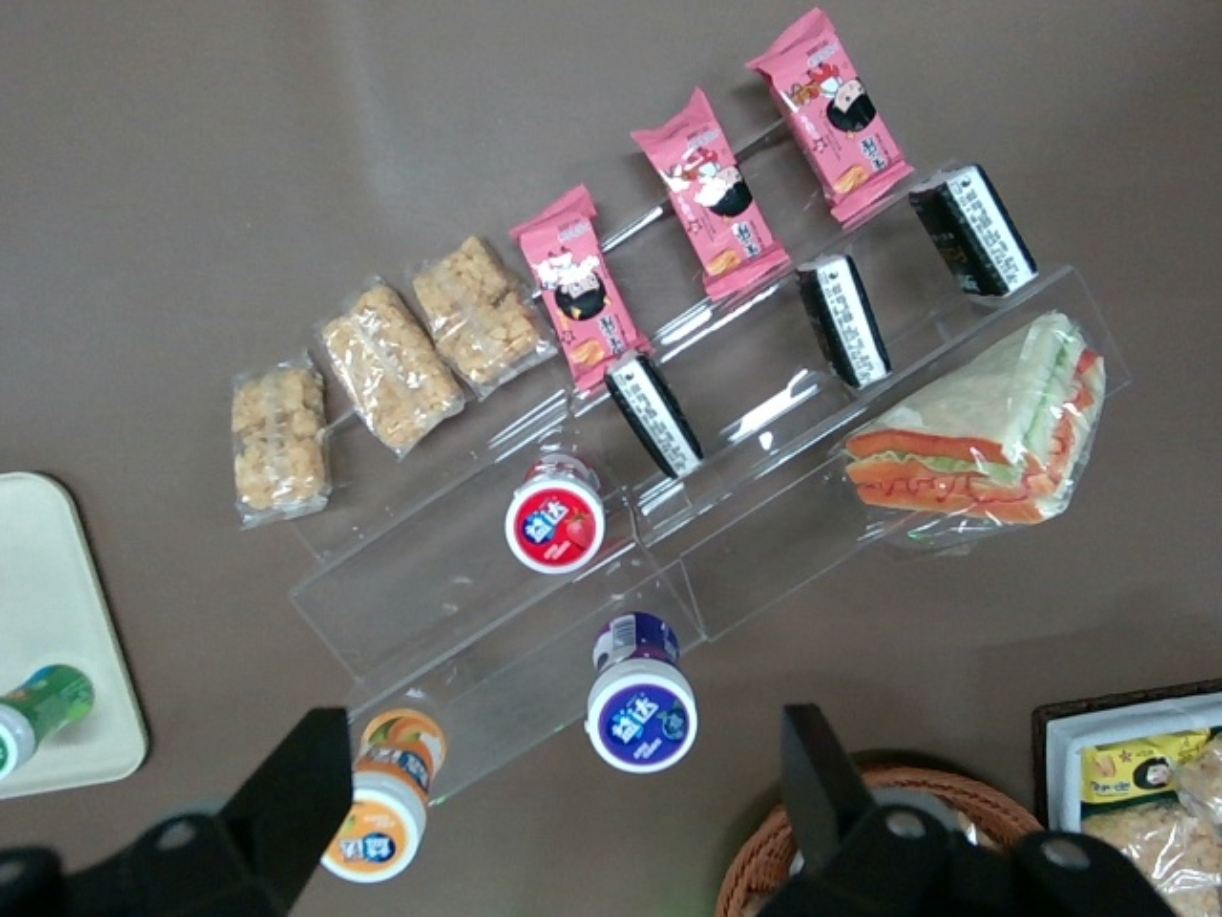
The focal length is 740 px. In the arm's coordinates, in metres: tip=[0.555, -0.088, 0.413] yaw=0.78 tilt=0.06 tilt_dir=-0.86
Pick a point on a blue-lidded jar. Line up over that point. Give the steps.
Blue-lidded jar: at (642, 702)
Going straight down, the gripper lands at: (611, 428)
Gap right in the picture ≈ 0.018 m
Gap up in the picture ≈ -0.103 m
Picture right, in the arm's axes = (cos(yaw), sin(yaw)) = (cos(0.78), sin(0.78)) = (0.711, 0.703)
Picture up, in the arm's axes = (-sin(yaw), cos(yaw)) = (-0.703, 0.711)
Move = gap right · picture right + gap up · picture up = 0.018 · (0.711, 0.703) + (-0.103) · (-0.703, 0.711) = (0.085, -0.061) m
Goal = tip + move = (0.555, -0.088) + (0.085, -0.061) = (0.640, -0.149) m
Distance to move = √(0.085² + (-0.061)²) = 0.105 m
Lined up before moving (within 0.02 m)? 0.105 ≥ 0.02, so no
